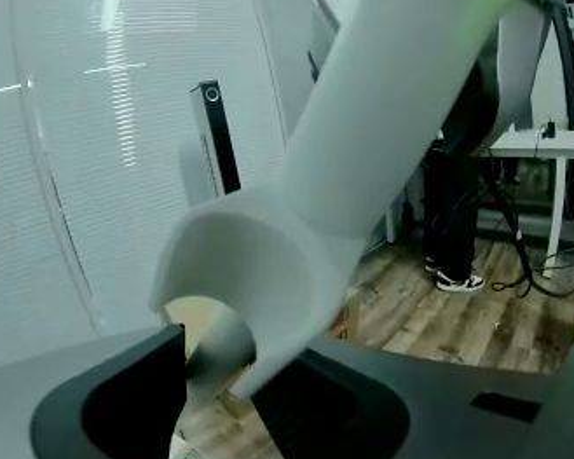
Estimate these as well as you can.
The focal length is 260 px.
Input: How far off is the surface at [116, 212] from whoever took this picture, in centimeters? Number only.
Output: 91.4
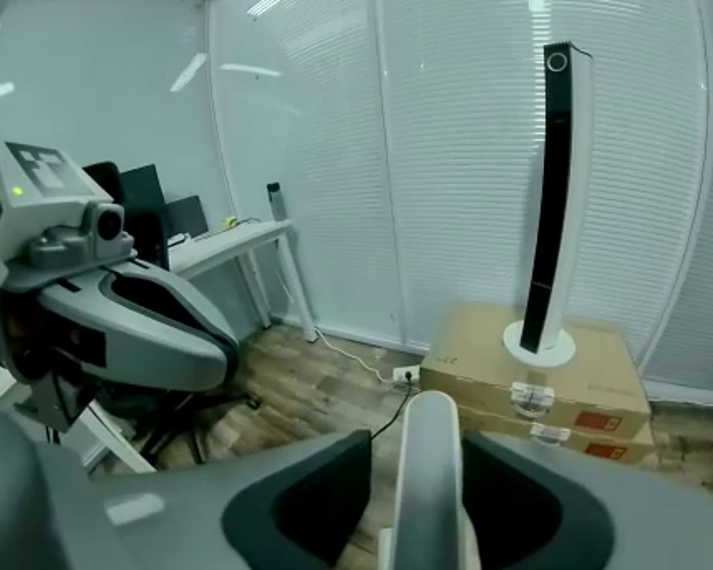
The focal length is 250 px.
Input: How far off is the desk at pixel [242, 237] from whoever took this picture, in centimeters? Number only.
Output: 116.2
